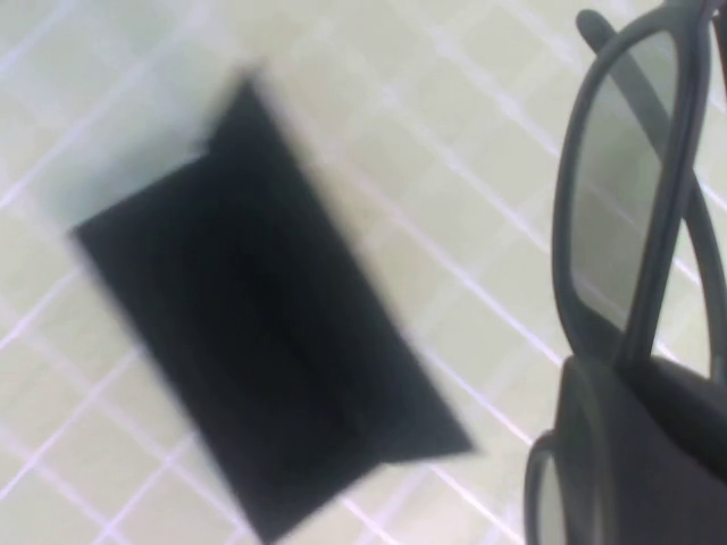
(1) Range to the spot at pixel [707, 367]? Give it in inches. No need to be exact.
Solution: 14
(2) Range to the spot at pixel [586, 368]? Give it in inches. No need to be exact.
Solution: 4
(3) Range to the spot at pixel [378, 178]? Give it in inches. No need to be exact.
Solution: 14
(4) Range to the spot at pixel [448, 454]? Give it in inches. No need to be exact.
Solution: 14
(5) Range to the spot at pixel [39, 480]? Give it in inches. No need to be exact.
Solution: 13
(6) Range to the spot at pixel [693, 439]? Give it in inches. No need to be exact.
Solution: 4
